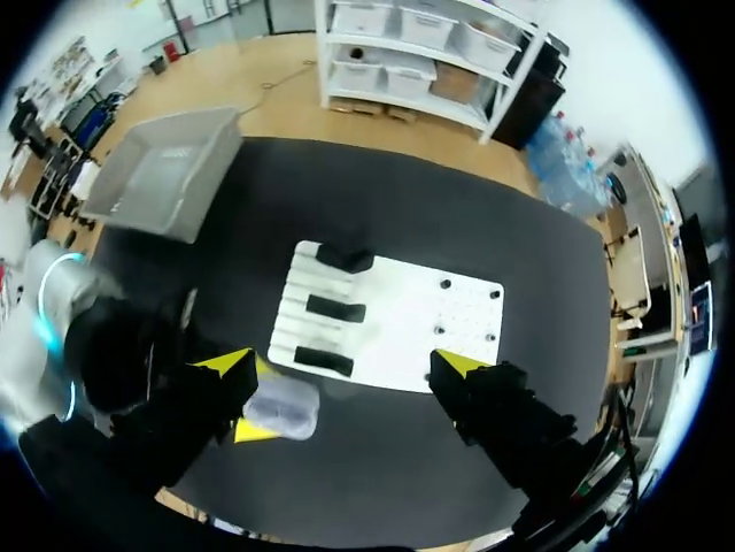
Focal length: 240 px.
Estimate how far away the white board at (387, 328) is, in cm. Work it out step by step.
Physical size ≈ 15.6 cm
Endpoints: (375, 385), (402, 262)
Size in pixels = √((402 − 375)² + (385 − 262)²) = 126 px
Depth = focal length × physical size / size in pixels = 240 × 15.6 / 126 = 29.7 cm
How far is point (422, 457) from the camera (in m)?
0.239
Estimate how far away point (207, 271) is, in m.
0.300
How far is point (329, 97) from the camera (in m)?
1.331
